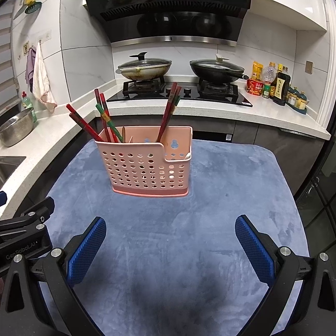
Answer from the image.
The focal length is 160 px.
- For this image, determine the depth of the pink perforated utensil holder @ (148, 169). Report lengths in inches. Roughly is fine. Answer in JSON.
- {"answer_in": 12}
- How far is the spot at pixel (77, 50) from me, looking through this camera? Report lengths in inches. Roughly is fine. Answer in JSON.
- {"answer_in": 23}
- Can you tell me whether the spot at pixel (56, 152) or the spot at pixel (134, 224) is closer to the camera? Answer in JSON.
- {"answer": "spot at pixel (134, 224)"}
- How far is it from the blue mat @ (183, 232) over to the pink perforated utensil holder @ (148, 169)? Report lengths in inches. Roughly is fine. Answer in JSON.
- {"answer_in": 6}
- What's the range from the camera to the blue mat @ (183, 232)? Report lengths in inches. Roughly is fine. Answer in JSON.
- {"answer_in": 12}
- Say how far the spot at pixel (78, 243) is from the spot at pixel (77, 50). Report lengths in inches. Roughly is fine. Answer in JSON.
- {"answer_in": 38}
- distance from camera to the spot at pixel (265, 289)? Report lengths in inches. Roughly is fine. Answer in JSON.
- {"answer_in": 7}
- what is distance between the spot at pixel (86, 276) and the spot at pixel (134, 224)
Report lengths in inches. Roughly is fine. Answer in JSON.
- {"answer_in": 6}
